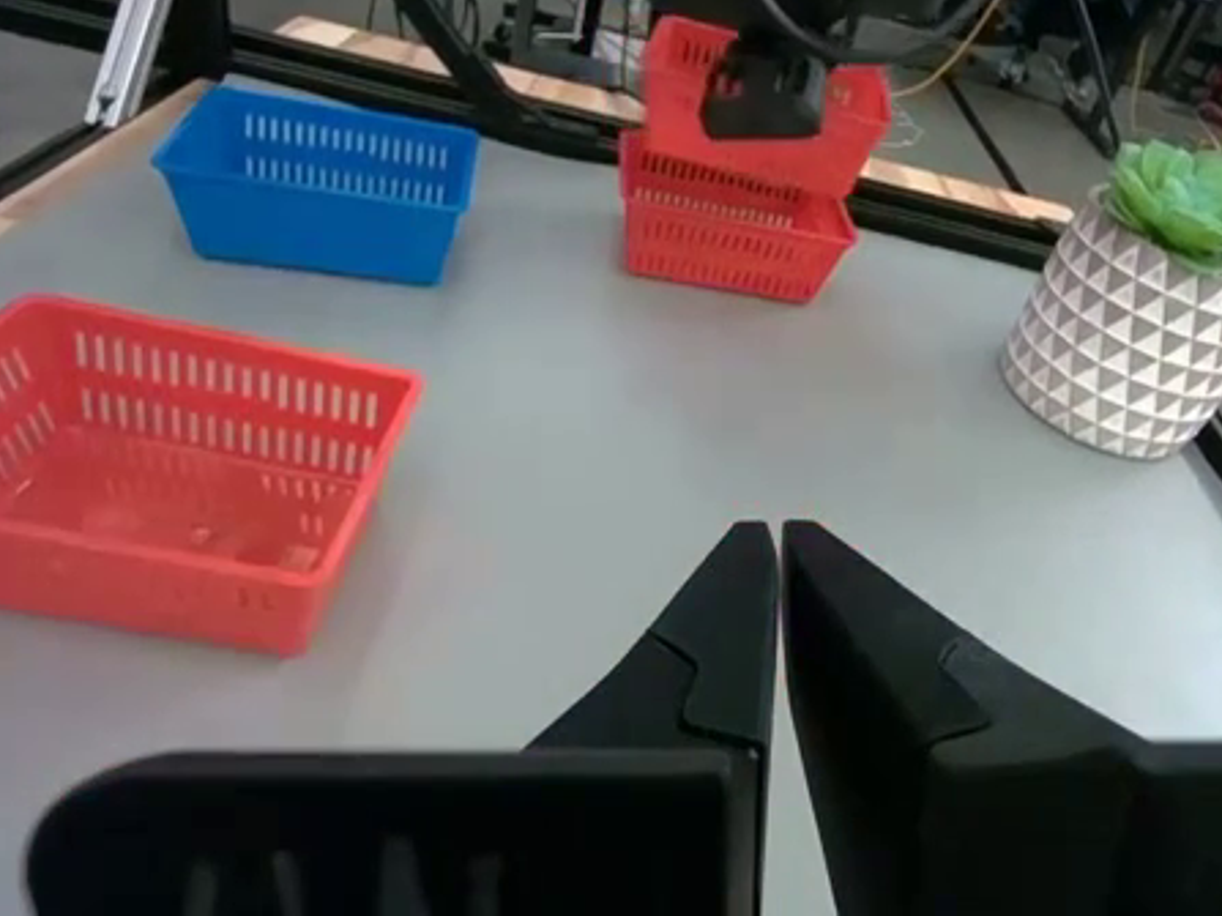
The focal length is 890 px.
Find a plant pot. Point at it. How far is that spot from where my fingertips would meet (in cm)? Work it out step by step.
Where the fingertips would meet: pixel (797, 567), depth ~ 10.9 cm
Plant pot: pixel (1138, 337), depth ~ 48.7 cm
Forward = object depth - fingertip depth = 48.7 - 10.9 = 37.8 cm
Right of the fingertips ~ 22.4 cm
Down from the fingertips ~ -6.1 cm
Total distance = sqrt(forward**2 + right**2 + down**2) = sqrt(37.8**2 + 22.4**2 + (-6.1)**2) = 44.4 cm
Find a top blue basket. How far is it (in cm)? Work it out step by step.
Location: (274, 195)
Opposite edges: (153, 162), (464, 210)
Apparent span = sqrt((464 - 153)**2 + (210 - 162)**2) = 315 px
Physical span ~ 14.8 cm
Depth = focal length * physical span / apparent span = 890 * 14.8 / 315 = 41.8 cm
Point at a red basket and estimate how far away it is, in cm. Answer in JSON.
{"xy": [110, 474], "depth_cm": 34.1}
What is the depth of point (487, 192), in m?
0.603
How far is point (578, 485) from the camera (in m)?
0.402
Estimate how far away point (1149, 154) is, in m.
0.488
